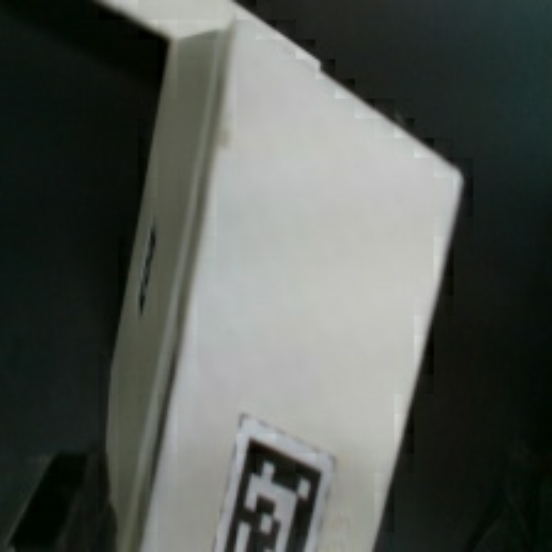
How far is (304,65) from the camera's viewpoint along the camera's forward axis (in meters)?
0.09

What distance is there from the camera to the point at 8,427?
23.0cm

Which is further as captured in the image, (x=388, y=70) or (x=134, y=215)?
(x=388, y=70)

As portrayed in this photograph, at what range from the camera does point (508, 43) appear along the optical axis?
31.5 centimetres

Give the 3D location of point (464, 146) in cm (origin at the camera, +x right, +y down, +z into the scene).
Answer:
(14.8, -5.7, 31.4)

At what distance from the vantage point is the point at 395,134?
3.60 inches

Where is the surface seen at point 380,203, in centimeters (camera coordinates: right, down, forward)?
(2.4, -0.9, 9.3)

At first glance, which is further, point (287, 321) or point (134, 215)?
point (134, 215)

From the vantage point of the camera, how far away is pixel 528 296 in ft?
1.22

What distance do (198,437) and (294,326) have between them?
0.088 feet

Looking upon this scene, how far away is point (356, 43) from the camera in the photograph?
267mm

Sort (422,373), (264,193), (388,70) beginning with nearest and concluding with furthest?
(264,193) < (388,70) < (422,373)

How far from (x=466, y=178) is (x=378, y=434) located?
263mm

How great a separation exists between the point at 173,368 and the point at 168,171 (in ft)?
0.26

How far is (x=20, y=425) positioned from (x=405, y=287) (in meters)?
0.23

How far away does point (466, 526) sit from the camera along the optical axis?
1.288ft

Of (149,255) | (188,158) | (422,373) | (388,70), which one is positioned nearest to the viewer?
(188,158)

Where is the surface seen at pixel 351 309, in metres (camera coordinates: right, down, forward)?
(0.017, 0.005, 0.095)

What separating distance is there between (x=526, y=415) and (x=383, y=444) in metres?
0.38

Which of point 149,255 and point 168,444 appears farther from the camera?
point 149,255

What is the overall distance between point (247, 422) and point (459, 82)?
0.904 feet

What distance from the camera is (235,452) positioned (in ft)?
0.31

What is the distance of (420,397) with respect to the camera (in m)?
0.34
